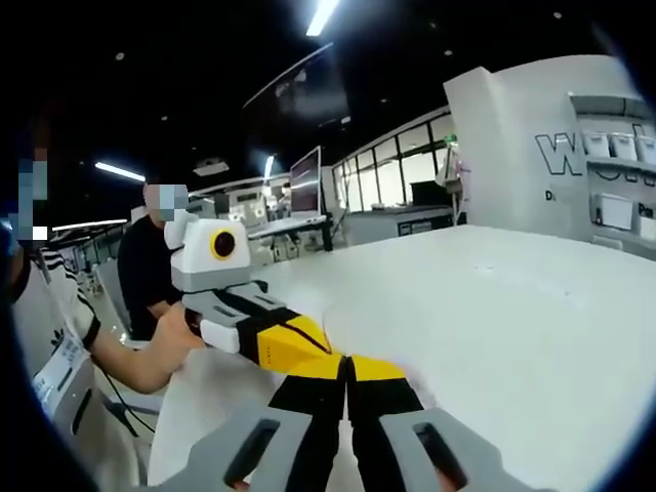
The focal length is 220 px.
The straight-line distance between the surface at (x=335, y=162) and the surface at (x=208, y=277) is 6.08 meters.
The camera's distance to the surface at (x=466, y=195) comes out to 2.57 meters.
The camera's distance to the surface at (x=386, y=406) comes out to 0.07 meters.
The distance from the camera to the surface at (x=425, y=221) is 2.65 meters.
